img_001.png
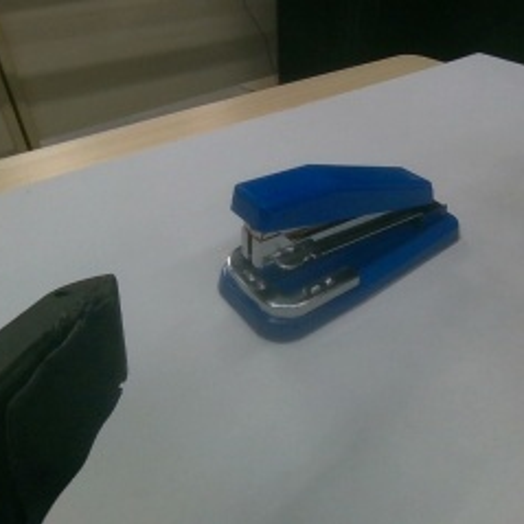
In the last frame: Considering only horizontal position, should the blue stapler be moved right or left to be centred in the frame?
Left.
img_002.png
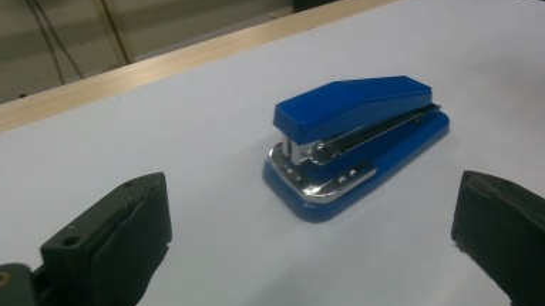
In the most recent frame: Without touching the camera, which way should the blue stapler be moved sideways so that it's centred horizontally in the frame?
Left.
